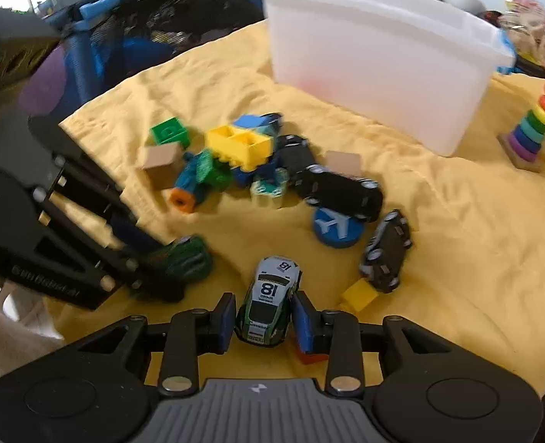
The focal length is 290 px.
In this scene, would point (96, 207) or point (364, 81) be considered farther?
point (364, 81)

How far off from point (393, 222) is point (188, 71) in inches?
13.28

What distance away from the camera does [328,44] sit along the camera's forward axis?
0.24m

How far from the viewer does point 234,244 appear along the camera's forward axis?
19.6cm

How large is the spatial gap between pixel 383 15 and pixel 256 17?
0.74 meters

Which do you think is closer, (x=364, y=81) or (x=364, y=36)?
(x=364, y=36)

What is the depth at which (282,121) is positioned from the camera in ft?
0.89

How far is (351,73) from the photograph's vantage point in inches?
9.88

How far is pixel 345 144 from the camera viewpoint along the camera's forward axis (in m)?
0.26

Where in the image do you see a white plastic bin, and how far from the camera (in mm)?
(382, 59), 218 mm

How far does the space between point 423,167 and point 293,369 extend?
204 millimetres

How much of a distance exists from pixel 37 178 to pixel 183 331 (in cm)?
11.3

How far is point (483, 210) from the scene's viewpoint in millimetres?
207

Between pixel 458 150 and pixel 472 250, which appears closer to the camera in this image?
pixel 472 250

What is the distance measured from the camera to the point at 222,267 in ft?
0.60

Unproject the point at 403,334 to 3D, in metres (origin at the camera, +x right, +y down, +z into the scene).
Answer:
(0.040, 0.033, 0.075)

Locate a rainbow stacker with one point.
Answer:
[532,128]

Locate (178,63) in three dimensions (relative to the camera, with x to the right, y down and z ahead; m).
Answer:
(-0.142, -0.242, 0.376)

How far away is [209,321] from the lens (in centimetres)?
9.6
